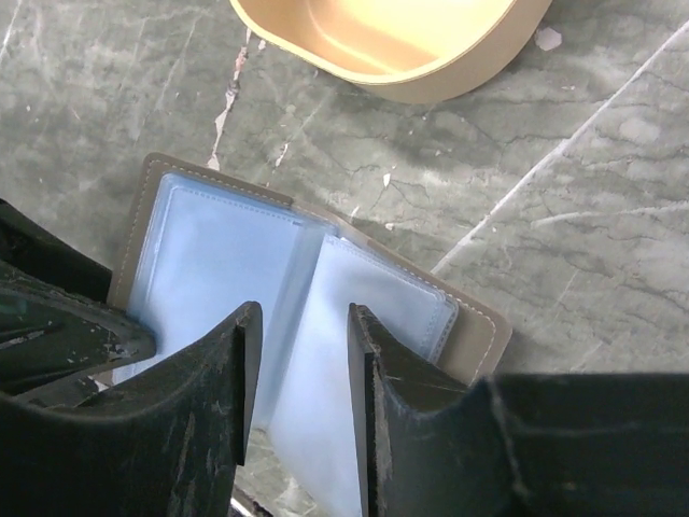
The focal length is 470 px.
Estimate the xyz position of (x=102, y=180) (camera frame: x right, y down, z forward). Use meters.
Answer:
(-0.133, -0.043, 0.249)

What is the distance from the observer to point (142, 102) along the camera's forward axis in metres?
0.230

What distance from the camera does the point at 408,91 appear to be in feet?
0.459

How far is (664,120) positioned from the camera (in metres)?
0.139

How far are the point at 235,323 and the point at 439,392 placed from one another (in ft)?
0.217

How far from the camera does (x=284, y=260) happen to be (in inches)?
7.04

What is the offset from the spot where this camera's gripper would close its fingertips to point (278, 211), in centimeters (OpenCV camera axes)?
(-1.2, -3.6, 2.8)

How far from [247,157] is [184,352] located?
0.121 meters

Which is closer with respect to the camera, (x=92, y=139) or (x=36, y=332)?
(x=36, y=332)

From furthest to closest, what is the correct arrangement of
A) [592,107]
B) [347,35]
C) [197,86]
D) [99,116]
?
[99,116] > [197,86] > [347,35] > [592,107]

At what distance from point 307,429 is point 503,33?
149 mm

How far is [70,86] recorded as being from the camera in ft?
0.833

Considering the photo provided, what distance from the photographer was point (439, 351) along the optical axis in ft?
0.517

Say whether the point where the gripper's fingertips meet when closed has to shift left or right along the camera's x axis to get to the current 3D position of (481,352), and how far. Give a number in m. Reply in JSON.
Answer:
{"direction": "right", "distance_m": 0.060}

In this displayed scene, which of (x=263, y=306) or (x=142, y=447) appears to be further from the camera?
(x=263, y=306)

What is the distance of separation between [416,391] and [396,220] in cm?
10.6

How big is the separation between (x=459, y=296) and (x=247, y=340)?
0.079m

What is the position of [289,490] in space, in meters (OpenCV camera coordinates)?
(-0.025, 0.105, 0.211)

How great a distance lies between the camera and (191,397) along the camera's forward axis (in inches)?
3.10

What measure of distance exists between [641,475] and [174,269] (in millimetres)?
172

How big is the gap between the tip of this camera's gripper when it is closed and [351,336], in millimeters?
17

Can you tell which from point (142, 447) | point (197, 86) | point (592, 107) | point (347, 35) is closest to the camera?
point (142, 447)

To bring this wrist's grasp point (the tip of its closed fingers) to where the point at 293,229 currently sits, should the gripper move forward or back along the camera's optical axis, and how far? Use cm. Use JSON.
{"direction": "forward", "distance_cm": 2.8}

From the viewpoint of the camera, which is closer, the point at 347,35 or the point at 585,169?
the point at 585,169

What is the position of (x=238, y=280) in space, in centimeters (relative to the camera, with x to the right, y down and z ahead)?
(-4.1, 0.9, 18.0)

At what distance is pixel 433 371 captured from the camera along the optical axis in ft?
0.302

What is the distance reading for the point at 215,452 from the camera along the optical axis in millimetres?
95
